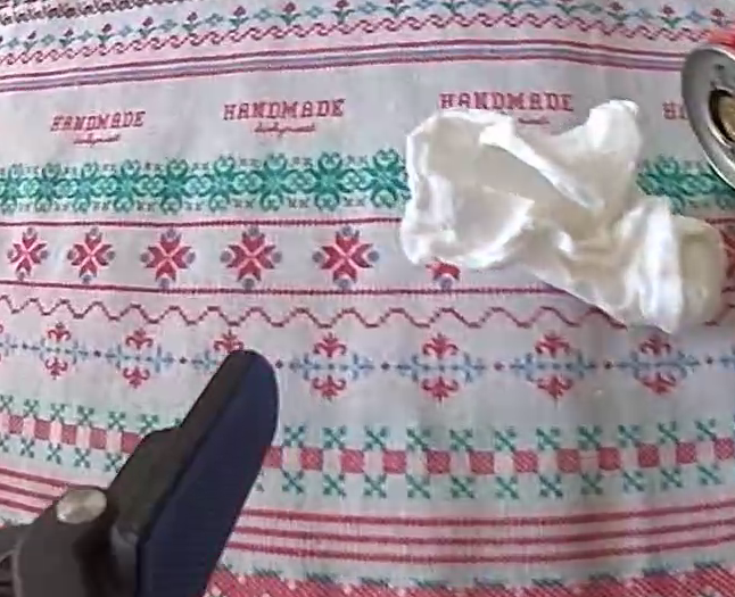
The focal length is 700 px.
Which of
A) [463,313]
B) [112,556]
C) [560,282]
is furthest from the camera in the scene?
[463,313]

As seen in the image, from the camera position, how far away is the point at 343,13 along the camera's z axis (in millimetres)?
224

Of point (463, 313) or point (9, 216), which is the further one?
point (9, 216)

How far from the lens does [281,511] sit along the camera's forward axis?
0.596 feet

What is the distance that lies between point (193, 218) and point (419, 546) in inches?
4.55

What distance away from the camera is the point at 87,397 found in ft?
0.660

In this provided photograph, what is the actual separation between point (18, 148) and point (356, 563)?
183mm

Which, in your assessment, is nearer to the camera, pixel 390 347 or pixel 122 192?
pixel 390 347

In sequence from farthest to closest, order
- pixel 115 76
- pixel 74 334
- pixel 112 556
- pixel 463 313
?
pixel 115 76
pixel 74 334
pixel 463 313
pixel 112 556

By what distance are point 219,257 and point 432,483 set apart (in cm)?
8.9

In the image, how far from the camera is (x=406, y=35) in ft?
0.708

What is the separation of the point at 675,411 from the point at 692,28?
0.424 feet

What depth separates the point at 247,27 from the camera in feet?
0.751

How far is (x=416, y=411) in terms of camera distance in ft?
0.600

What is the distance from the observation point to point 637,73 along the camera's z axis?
20.3 cm

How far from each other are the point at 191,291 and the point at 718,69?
0.163 m

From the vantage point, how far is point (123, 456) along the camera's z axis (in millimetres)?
194

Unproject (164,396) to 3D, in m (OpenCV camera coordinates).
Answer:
(-0.059, 0.029, 0.197)

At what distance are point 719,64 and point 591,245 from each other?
0.207ft

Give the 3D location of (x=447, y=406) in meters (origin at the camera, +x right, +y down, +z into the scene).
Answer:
(0.020, 0.028, 0.182)

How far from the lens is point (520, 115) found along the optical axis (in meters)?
0.200

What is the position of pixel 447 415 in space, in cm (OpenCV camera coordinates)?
(2.0, 3.1, 18.1)

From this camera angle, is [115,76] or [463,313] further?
[115,76]
